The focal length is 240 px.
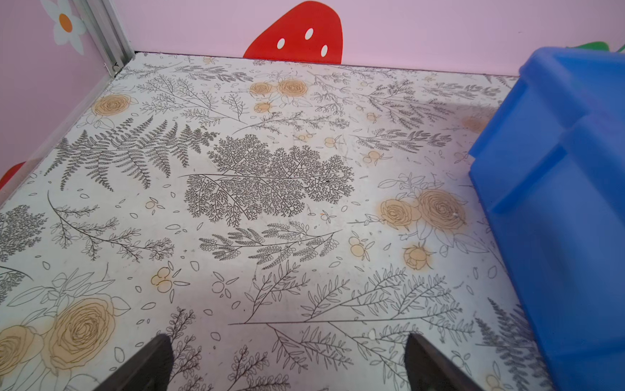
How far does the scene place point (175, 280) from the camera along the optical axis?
0.523 feet

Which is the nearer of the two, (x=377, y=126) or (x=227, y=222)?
(x=227, y=222)

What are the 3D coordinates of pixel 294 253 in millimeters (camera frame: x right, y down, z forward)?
(-15, 42, 182)

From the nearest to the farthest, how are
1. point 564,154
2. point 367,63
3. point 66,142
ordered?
point 564,154, point 66,142, point 367,63

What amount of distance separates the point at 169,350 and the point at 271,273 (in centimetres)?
9.1

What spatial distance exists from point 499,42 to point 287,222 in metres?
0.420

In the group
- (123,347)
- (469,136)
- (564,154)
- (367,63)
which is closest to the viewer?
(123,347)

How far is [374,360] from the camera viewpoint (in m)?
0.146

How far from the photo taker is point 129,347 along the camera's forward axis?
0.436 ft

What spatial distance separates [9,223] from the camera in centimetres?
17.0

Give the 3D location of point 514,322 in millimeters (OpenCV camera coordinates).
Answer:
(135, 80, 171)

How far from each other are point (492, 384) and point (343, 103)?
275 millimetres

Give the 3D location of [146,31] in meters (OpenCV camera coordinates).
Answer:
(-0.256, -0.235, 0.360)

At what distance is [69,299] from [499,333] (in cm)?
28.7

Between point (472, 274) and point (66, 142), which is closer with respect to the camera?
point (472, 274)

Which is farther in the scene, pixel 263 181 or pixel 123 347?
pixel 263 181

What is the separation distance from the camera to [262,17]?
357 mm

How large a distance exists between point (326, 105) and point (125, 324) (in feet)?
0.908

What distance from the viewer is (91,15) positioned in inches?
12.66

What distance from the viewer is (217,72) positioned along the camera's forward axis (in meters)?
0.329

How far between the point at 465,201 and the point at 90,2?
0.508 m

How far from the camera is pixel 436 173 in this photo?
25.0cm

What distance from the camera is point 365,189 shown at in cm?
22.8
